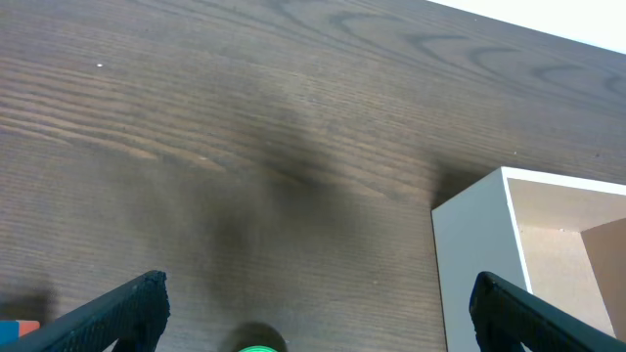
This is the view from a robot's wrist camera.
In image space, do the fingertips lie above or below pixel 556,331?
above

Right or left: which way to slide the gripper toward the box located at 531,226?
right

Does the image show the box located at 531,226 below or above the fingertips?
above

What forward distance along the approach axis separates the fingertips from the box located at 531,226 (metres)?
0.21 m

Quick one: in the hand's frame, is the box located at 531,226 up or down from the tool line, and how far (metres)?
0.13 m down

